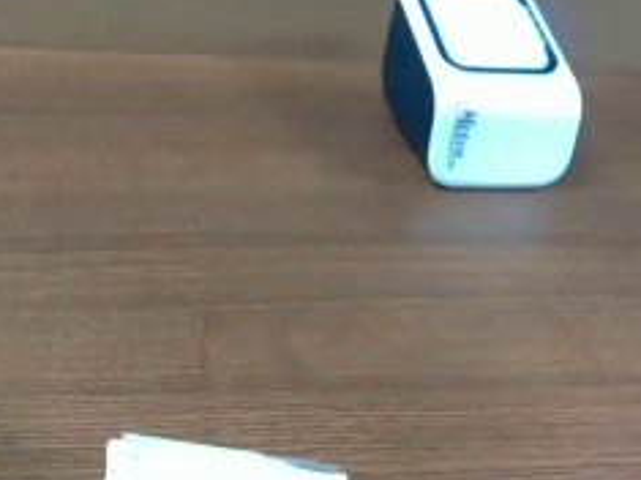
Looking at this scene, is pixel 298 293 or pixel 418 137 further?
pixel 418 137

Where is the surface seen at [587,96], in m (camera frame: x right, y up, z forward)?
(0.188, 0.103, 0.657)

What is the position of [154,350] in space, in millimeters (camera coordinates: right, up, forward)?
(-70, -46, 365)

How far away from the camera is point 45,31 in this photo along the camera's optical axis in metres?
0.584

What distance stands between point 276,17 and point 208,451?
0.400m

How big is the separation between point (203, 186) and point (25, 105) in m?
0.134

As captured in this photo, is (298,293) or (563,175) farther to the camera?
(563,175)

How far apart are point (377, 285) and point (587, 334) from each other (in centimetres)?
9.7

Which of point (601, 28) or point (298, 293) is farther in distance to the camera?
point (601, 28)

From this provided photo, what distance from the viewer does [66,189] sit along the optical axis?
0.451 meters

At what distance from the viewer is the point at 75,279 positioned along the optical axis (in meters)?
0.393

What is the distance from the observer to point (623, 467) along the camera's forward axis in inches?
14.12

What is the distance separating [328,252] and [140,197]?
10.2cm

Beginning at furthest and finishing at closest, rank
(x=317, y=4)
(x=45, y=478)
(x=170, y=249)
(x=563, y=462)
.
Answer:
(x=317, y=4) > (x=170, y=249) > (x=563, y=462) > (x=45, y=478)

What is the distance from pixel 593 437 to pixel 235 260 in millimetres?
172

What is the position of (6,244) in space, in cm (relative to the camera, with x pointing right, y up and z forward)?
(-14.9, -0.2, 40.5)

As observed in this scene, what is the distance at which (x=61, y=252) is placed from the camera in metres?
0.409

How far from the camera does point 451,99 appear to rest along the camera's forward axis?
489mm

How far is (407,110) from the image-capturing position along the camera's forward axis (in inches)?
21.21

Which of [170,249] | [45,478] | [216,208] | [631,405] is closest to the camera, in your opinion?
[45,478]

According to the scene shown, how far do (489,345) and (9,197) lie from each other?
0.244 meters

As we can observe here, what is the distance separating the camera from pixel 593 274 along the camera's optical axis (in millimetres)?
469

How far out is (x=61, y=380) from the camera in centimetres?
34.1
